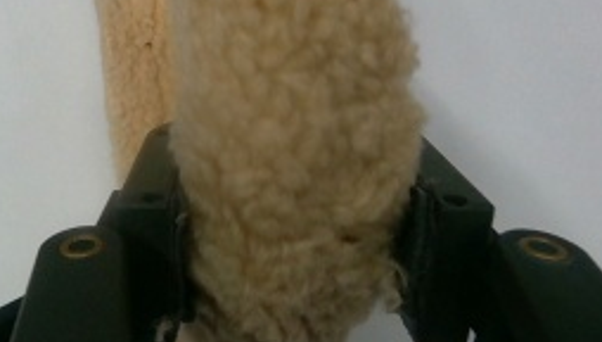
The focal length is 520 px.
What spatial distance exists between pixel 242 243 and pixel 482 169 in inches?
5.21

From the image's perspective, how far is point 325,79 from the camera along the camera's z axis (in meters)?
0.075

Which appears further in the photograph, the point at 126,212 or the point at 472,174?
the point at 472,174

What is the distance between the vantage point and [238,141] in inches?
2.99

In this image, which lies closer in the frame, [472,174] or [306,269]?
[306,269]

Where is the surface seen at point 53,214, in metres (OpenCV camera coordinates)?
(-0.084, 0.015, 0.165)

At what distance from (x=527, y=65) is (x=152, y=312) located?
178 mm

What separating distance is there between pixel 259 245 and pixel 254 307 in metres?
0.010

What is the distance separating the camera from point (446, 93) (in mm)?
199

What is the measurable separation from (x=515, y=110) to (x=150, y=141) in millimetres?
147

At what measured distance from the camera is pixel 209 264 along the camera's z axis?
0.267 ft

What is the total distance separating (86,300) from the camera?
0.061 metres

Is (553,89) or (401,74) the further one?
(553,89)

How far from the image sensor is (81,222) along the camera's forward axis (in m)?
0.166

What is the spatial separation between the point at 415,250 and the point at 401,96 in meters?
0.024

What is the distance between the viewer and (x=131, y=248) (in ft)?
0.251

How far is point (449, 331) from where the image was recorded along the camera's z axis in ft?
0.278

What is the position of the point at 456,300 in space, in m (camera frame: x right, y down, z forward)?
(0.023, 0.020, 0.083)

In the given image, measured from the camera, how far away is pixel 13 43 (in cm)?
18.4

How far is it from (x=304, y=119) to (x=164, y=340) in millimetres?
41

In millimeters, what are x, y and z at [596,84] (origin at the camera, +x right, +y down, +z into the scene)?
(108, -33, 206)
